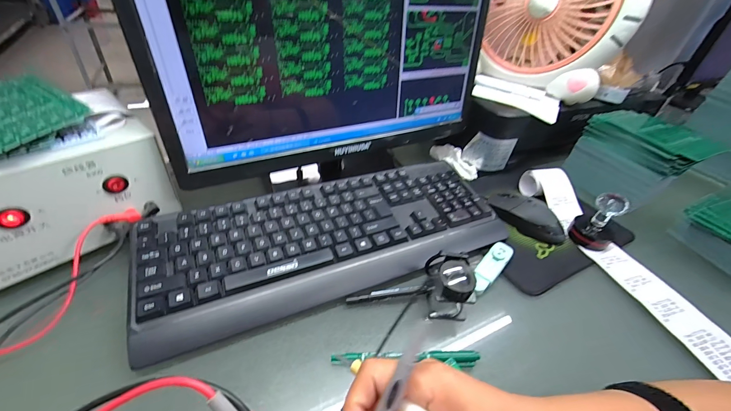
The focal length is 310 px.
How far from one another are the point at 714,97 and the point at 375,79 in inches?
26.91

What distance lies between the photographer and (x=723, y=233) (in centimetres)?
40.7

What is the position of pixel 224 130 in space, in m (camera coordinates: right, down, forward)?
(-0.272, -0.145, 0.601)

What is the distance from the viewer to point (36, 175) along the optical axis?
0.28 m

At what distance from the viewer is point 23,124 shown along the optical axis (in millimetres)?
278

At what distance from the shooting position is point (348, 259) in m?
0.35

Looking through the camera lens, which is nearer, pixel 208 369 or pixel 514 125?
pixel 208 369

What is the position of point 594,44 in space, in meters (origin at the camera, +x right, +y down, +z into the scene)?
(0.340, -0.239, 0.463)

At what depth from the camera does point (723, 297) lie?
17.17 inches

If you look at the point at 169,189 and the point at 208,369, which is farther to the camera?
the point at 169,189

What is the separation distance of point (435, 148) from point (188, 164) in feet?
1.31

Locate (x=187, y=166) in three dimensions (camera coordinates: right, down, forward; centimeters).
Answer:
(-20.0, -4.3, 34.9)

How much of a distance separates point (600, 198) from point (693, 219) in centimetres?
14.8

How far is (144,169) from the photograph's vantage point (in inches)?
13.44

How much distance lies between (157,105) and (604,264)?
1.848 ft

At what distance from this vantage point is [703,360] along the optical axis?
31.8 cm

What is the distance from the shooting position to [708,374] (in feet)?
1.03

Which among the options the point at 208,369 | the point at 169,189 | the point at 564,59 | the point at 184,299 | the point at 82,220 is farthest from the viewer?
the point at 564,59

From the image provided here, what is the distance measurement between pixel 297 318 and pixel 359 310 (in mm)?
65

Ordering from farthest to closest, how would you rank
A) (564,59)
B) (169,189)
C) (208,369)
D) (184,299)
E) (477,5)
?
(564,59)
(477,5)
(169,189)
(184,299)
(208,369)

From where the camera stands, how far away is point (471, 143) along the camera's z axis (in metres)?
0.53

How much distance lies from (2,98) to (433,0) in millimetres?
477

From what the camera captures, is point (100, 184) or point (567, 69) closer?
point (100, 184)
